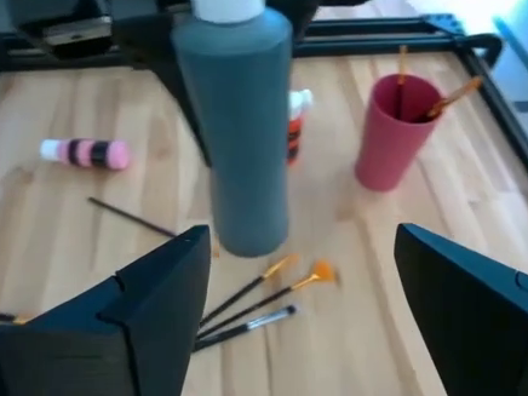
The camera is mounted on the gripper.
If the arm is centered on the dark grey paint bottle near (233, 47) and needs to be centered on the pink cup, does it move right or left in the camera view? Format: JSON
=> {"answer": "right"}
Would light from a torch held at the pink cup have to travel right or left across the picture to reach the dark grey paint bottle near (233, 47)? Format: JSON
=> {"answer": "left"}
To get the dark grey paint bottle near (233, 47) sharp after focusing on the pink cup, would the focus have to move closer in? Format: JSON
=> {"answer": "yes"}
